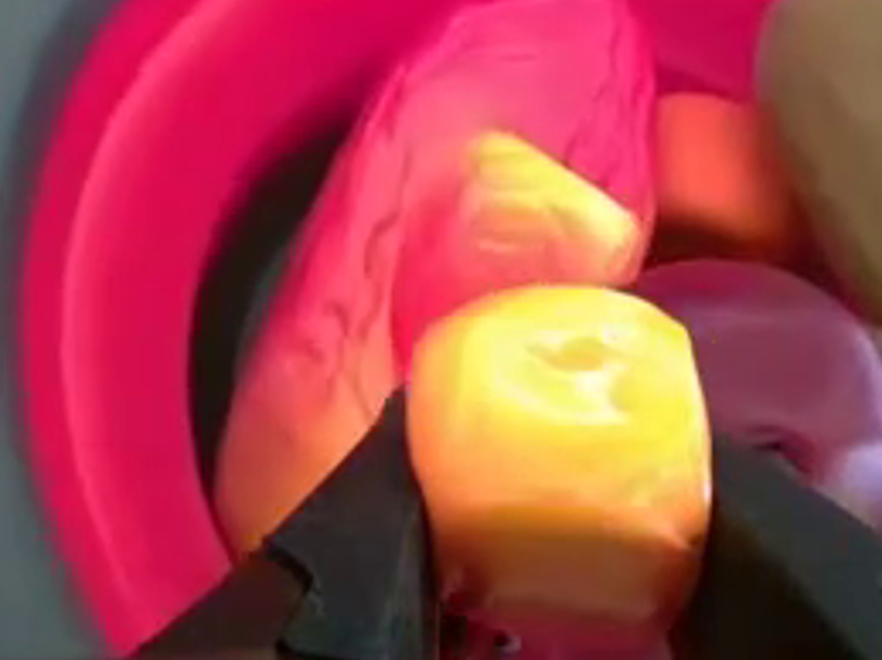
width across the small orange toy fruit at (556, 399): 0.023 metres
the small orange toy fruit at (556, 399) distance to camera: 0.087 metres
